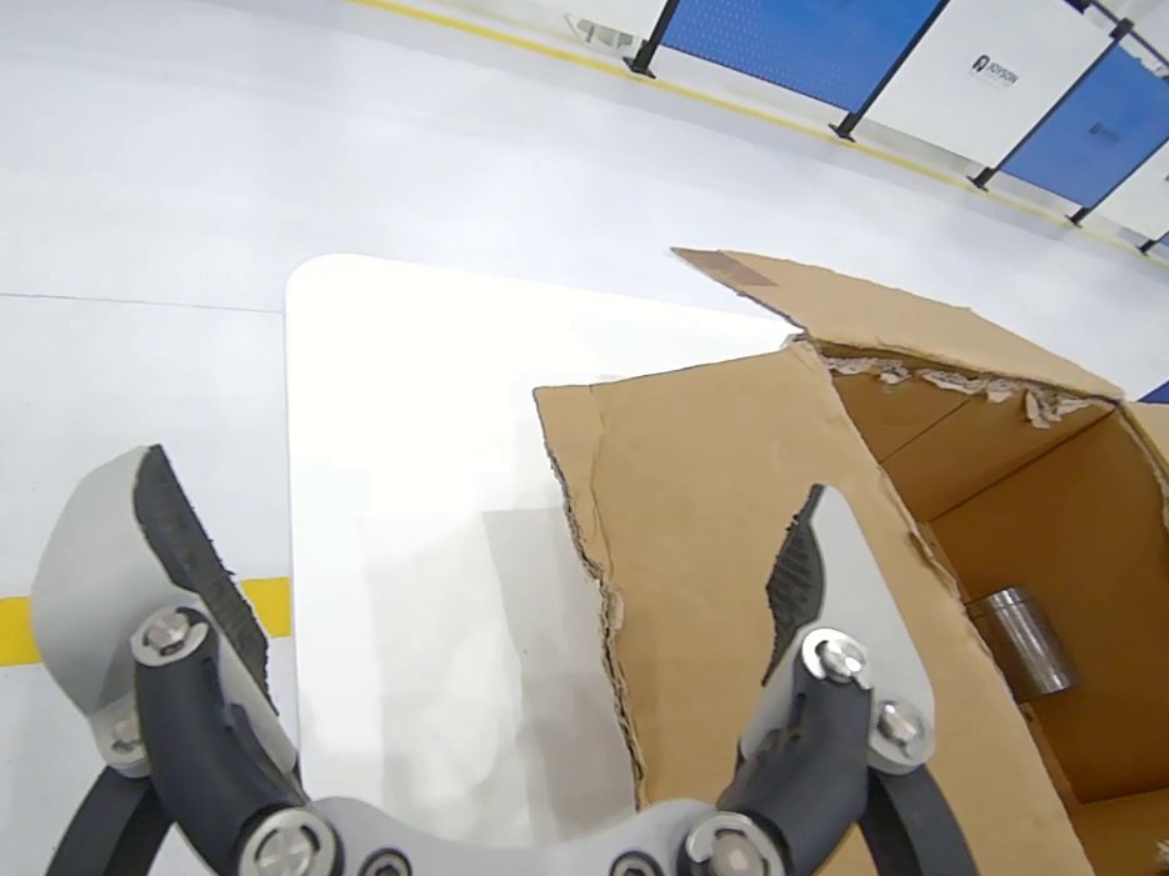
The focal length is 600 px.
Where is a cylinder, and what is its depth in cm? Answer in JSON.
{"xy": [1023, 640], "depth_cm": 38.2}
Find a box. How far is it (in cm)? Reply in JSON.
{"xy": [732, 490], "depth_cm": 21.6}
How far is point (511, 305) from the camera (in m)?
0.451
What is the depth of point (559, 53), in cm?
261.7
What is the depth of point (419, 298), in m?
0.419
